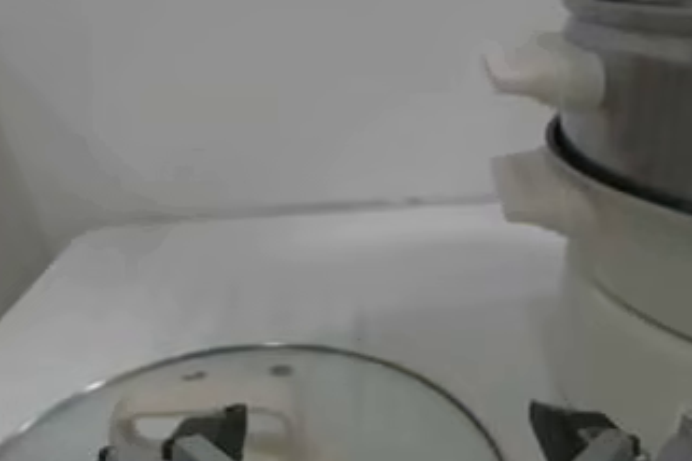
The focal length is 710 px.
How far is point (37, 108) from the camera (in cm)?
67.4
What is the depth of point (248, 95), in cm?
66.6
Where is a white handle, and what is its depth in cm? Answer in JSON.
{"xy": [546, 72], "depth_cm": 30.1}
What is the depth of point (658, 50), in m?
0.259
